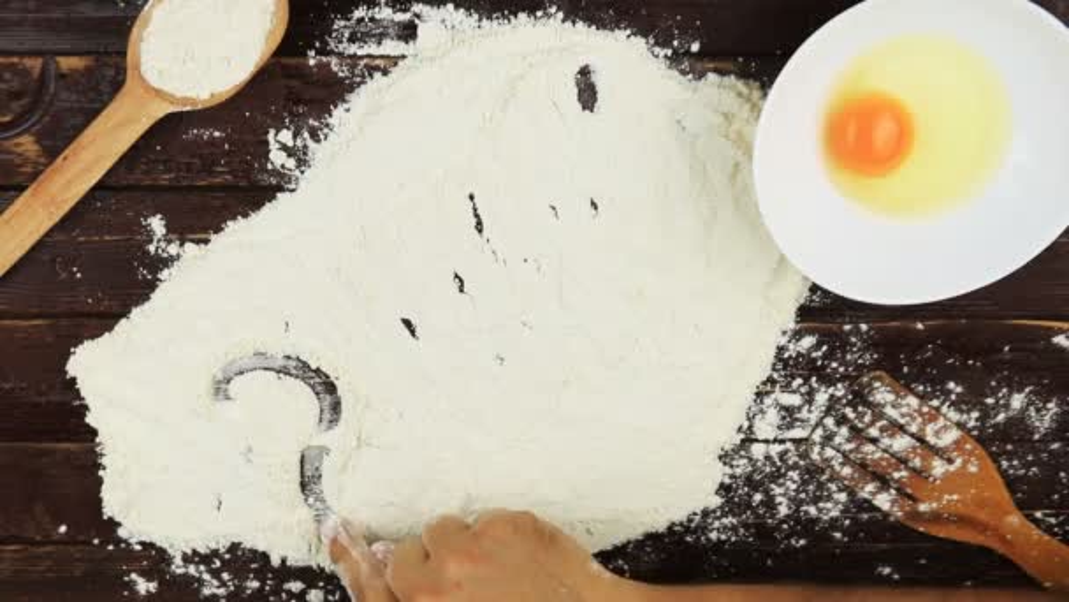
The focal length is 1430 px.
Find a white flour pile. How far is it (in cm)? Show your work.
Position in the image: (466, 310)
Endpoints: (108, 458), (751, 189)
Size in the image = sqrt((751 - 108)^2 + (458 - 189)^2) = 697 px
Physical size: about 31.5 cm
Depth = focal length * physical size / size in the image = 1430 * 31.5 / 697 = 64.6 cm
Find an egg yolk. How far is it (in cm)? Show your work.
Position in the image: (869, 134)
Endpoints: (827, 145), (911, 124)
Size in the image = sqrt((911 - 827)^2 + (145 - 124)^2) = 87 px
Physical size: about 3.8 cm
Depth = focal length * physical size / size in the image = 1430 * 3.8 / 87 = 62.5 cm
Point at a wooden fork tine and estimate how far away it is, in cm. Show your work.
Position in the image: (897, 442)
Endpoints: (846, 407), (945, 472)
Size in the image = sqrt((945 - 846)^2 + (472 - 407)^2) = 118 px
Physical size: about 5.5 cm
Depth = focal length * physical size / size in the image = 1430 * 5.5 / 118 = 66.7 cm
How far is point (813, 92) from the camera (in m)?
0.616
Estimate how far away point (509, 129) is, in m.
0.628
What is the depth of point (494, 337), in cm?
64.6
